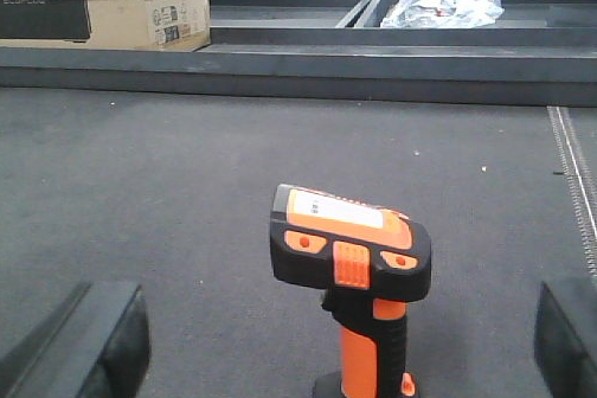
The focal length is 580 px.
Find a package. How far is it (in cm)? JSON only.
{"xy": [436, 4], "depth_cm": 164.5}
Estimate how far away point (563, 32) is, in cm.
113.1
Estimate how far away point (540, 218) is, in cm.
64.6
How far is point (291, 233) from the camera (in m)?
0.339
